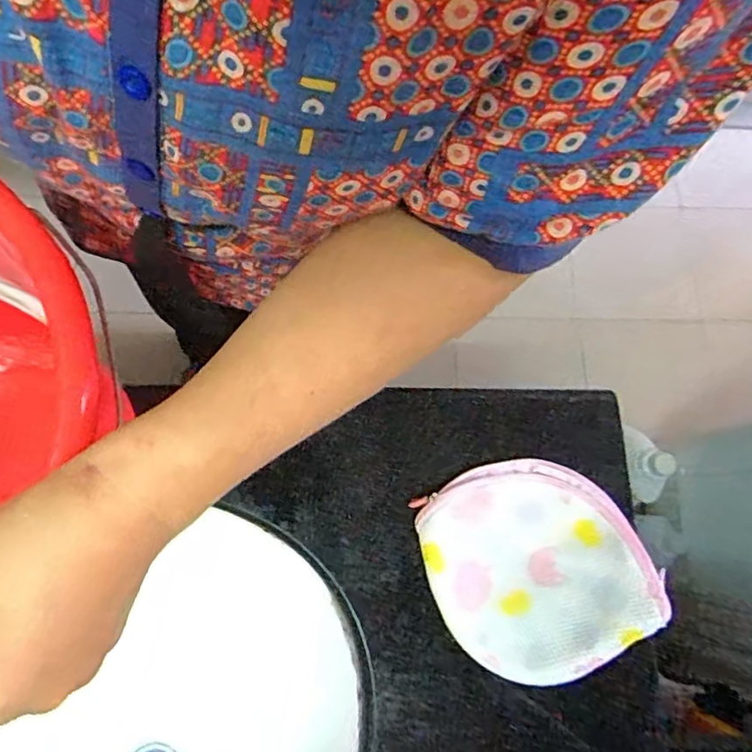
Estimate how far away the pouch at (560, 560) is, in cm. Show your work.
Endpoints: (472, 469), (596, 671)
Physical size ≈ 20.5 cm
Size in the image = √((596 − 472)² + (671 − 469)²) = 237 px
Focal length ≈ 580 px
Distance from the camera = focal length × physical size / size in the image = 580 × 20.5 / 237 = 50.2 cm
